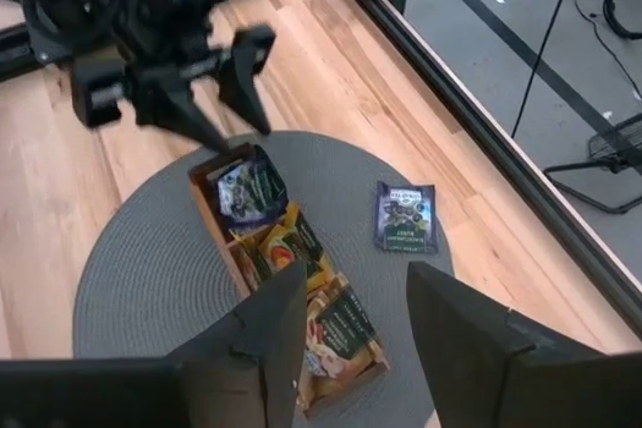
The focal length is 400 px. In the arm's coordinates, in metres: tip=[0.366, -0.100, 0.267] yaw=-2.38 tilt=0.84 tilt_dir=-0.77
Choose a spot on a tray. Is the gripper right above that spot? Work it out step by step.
Tray: at (344, 385)
Where the gripper would land: (349, 367)
Gap right in the image ≈ -0.005 m
Gap up in the image ≈ -0.014 m
Image right, in the arm's axes = (cos(yaw), sin(yaw)) = (cos(-2.38), sin(-2.38)) = (-0.724, -0.690)
Image up, in the arm's axes = (-sin(yaw), cos(yaw)) = (0.690, -0.724)
Move = gap right × image right + gap up × image up = -0.005 × (-0.724, -0.690) + (-0.014) × (0.690, -0.724) = (-0.006, 0.014) m
New position = tip + move = (0.366, -0.100) + (-0.006, 0.014) = (0.360, -0.086) m
Length of the move = √((-0.006)² + 0.014²) = 0.015 m
Lined up (within 0.02 m)? 0.015 < 0.02, so yes
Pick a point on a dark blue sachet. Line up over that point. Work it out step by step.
Dark blue sachet: at (246, 188)
Where the gripper would land: (349, 367)
Gap right in the image ≈ -0.091 m
Gap up in the image ≈ 0.155 m
Image right, in the arm's axes = (cos(yaw), sin(yaw)) = (cos(-2.38), sin(-2.38)) = (-0.724, -0.690)
Image up, in the arm's axes = (-sin(yaw), cos(yaw)) = (0.690, -0.724)
Move = gap right × image right + gap up × image up = -0.091 × (-0.724, -0.690) + 0.155 × (0.690, -0.724) = (0.173, -0.049) m
New position = tip + move = (0.366, -0.100) + (0.173, -0.049) = (0.539, -0.149) m
Length of the move = √(0.173² + (-0.049)²) = 0.180 m
Lined up already (within 0.02 m)? 0.180 ≥ 0.02, so no
